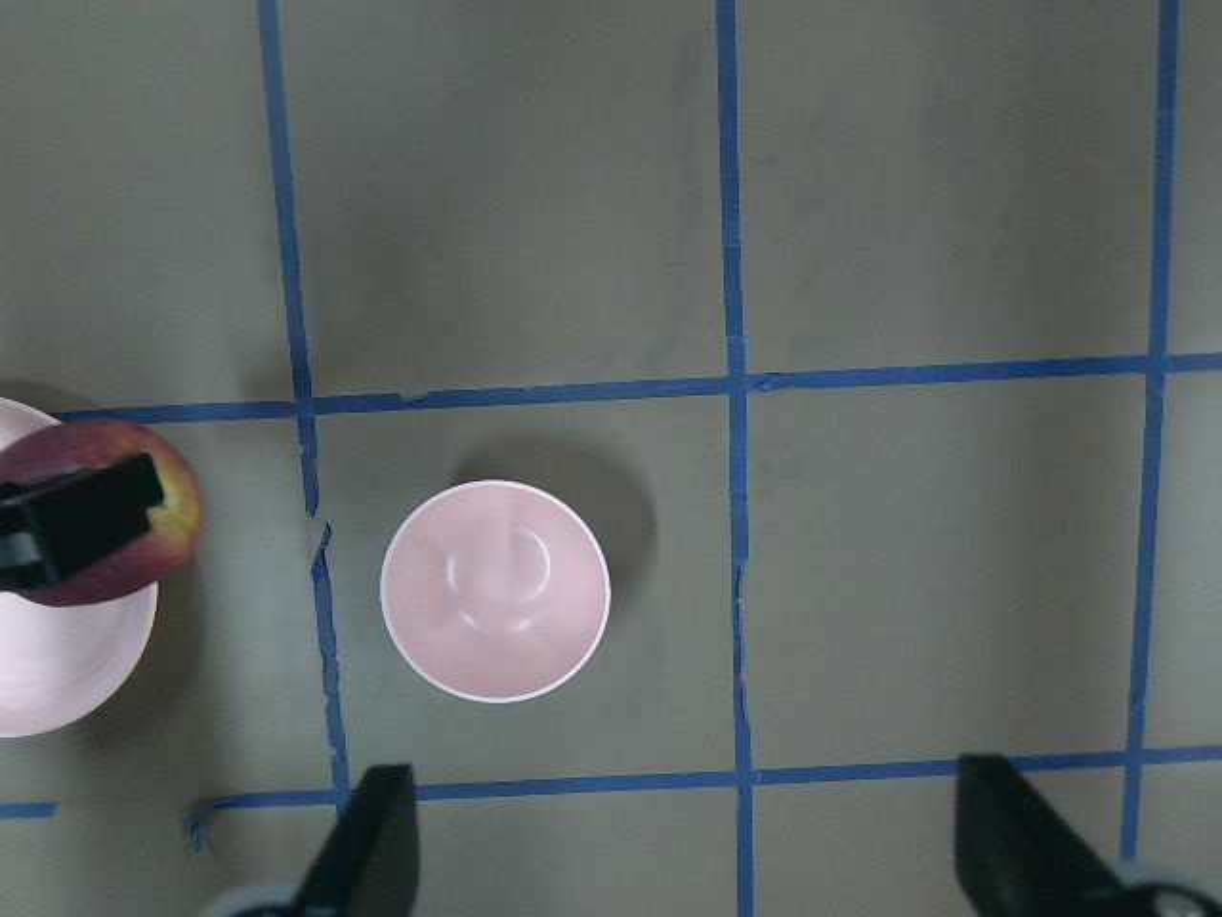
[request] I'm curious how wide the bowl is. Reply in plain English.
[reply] It's about 123 millimetres across.
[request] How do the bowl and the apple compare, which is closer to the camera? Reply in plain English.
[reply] Going with the apple.
